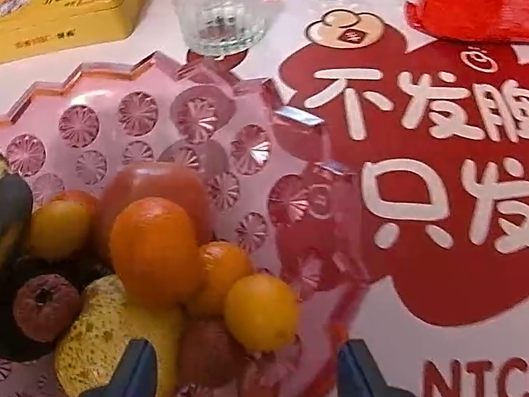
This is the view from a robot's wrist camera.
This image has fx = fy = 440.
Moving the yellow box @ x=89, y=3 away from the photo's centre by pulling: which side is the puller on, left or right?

Left

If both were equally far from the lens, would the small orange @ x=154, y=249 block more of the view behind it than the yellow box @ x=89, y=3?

No

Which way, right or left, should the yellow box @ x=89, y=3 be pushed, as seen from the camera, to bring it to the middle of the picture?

Right

